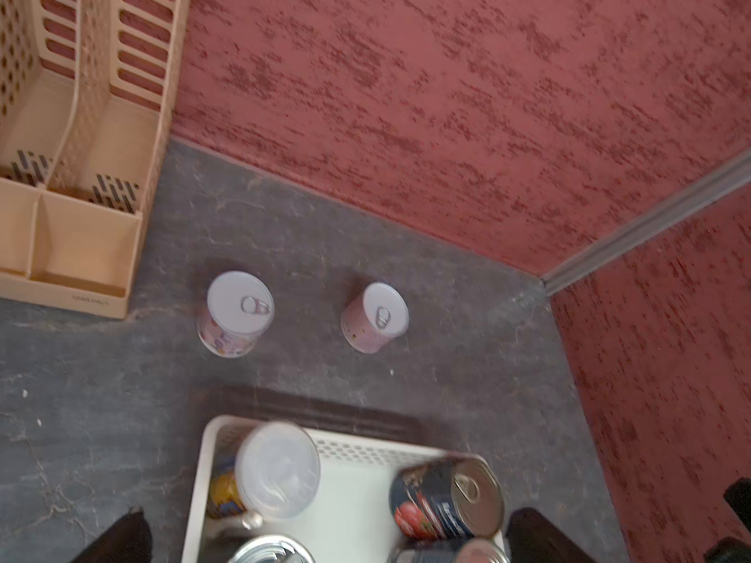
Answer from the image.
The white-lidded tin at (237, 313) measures 7.1 centimetres across.
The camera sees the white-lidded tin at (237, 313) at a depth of 41.6 centimetres.
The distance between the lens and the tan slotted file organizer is 35.6 centimetres.
